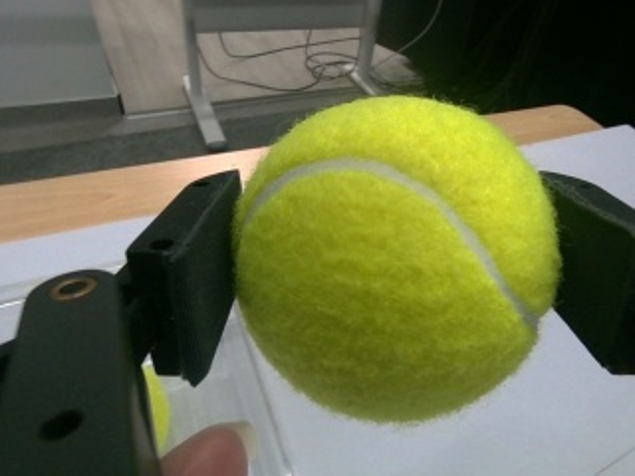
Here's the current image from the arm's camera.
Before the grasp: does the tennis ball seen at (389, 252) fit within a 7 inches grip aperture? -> yep
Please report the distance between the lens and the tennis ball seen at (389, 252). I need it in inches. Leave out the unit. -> 3.0
